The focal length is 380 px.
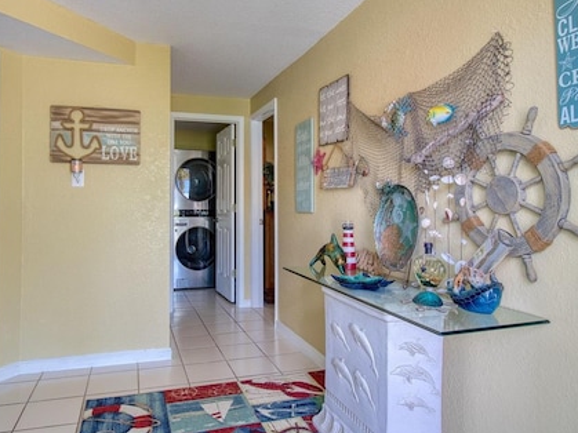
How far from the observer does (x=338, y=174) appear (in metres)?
2.47

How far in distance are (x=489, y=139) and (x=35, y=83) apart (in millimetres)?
2662

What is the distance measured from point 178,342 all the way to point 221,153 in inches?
91.0

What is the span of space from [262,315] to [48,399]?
7.15 feet

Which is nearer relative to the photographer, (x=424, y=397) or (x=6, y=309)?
(x=424, y=397)

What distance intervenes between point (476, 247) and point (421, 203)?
0.34m

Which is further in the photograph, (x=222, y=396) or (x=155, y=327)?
(x=155, y=327)

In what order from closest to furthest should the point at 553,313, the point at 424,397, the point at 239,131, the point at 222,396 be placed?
1. the point at 553,313
2. the point at 424,397
3. the point at 222,396
4. the point at 239,131

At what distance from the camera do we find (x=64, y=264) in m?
2.43

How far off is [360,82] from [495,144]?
3.30ft

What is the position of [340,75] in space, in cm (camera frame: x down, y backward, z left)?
(-92, -248, -31)

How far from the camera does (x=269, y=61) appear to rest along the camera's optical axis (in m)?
3.07

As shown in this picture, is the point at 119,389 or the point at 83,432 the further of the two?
the point at 119,389

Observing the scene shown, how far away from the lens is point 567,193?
1301 mm

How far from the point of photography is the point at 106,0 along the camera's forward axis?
2013mm

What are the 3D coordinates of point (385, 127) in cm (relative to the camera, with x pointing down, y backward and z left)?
(-46, -201, -48)

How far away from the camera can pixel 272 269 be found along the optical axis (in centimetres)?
477

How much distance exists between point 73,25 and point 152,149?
36.0 inches

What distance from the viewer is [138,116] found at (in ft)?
8.47

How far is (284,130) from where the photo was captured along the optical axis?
3307mm

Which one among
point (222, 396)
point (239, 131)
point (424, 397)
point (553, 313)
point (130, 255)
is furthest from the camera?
point (239, 131)

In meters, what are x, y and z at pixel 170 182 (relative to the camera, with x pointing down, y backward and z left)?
(-0.26, -2.74, 0.91)

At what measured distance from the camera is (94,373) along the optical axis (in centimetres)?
244
